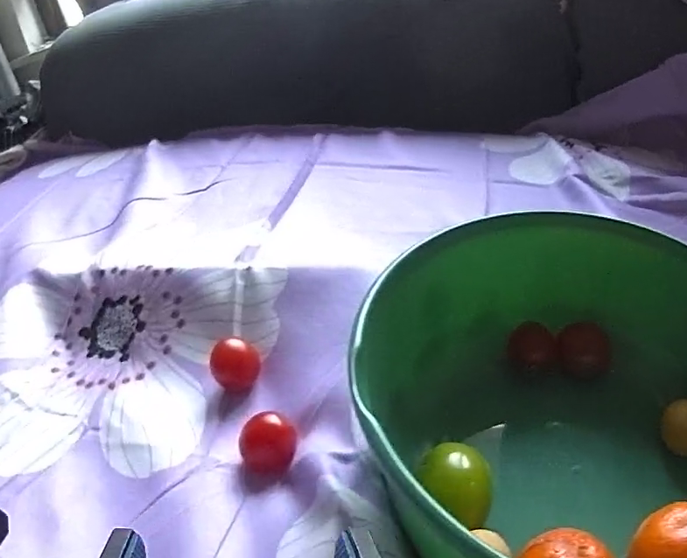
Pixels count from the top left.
Estimate depth: the surface at column 368, row 148.
Options: 551 millimetres | 263 millimetres | 60 millimetres | 125 millimetres
=> 551 millimetres
Estimate depth: the surface at column 543, row 421.
Options: 117 millimetres | 248 millimetres
=> 248 millimetres
Estimate depth: the surface at column 80, row 513.
Options: 221 millimetres | 395 millimetres | 1267 millimetres | 708 millimetres
=> 221 millimetres
Estimate depth: the surface at column 396, row 73.
Options: 610 millimetres | 939 millimetres
=> 610 millimetres
Estimate depth: the surface at column 249, row 200.
Options: 462 millimetres | 210 millimetres | 312 millimetres | 686 millimetres
=> 462 millimetres
Estimate depth: the surface at column 522, row 21.
Options: 295 millimetres | 154 millimetres | 563 millimetres | 81 millimetres
=> 563 millimetres
